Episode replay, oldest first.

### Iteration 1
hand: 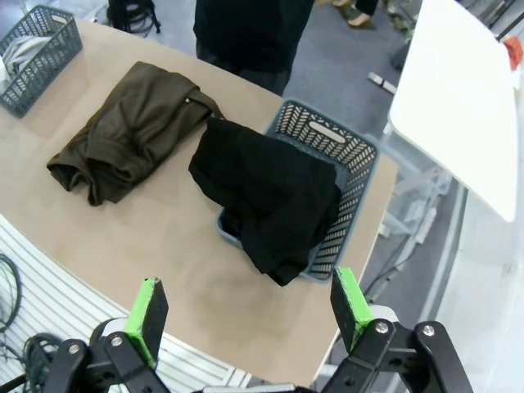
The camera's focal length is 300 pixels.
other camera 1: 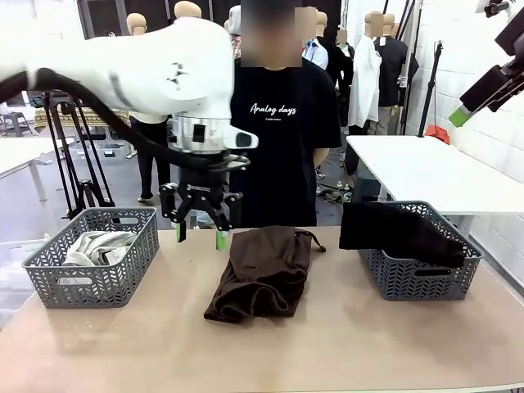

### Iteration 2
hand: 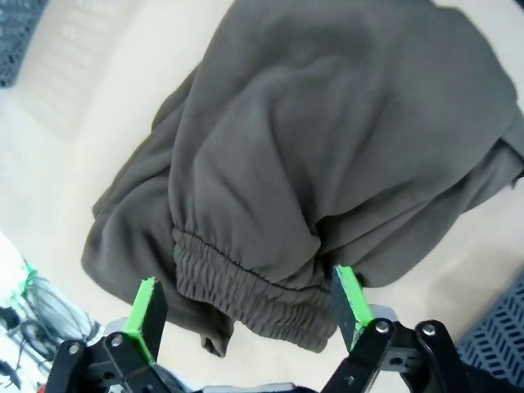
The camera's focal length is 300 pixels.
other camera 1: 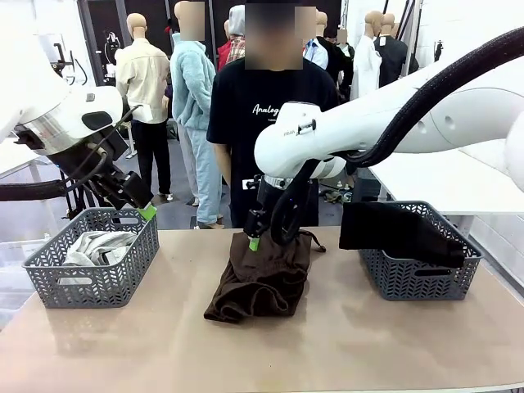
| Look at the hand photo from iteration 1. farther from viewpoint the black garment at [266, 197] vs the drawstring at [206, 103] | The drawstring |
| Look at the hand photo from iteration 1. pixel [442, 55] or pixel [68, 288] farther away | Pixel [442, 55] |
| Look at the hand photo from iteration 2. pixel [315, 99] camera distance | 6 inches |
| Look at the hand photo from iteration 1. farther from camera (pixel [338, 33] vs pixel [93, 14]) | Pixel [338, 33] |
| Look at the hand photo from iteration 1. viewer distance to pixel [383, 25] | 85 inches |
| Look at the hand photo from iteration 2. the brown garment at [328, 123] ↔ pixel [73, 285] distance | 15 inches |
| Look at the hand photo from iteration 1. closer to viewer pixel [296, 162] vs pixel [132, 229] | Pixel [296, 162] |
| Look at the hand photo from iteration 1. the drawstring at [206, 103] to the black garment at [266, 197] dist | 11 inches |
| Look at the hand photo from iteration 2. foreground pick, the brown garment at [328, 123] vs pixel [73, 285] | The brown garment at [328, 123] |
